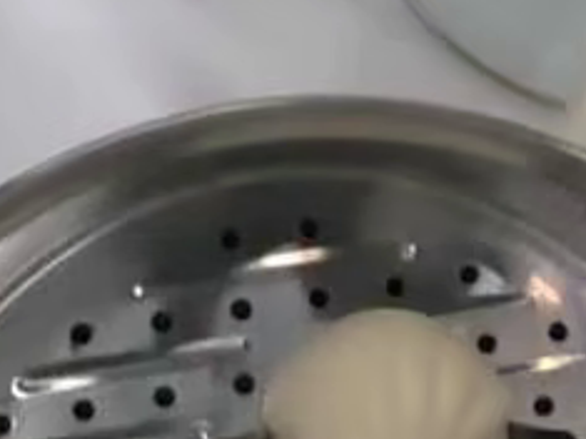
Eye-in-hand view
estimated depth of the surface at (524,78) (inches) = 16.6
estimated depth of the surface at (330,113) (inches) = 8.6
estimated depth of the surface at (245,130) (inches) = 9.1
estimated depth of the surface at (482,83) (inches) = 16.7
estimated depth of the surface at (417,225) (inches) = 10.1
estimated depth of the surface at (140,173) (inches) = 9.6
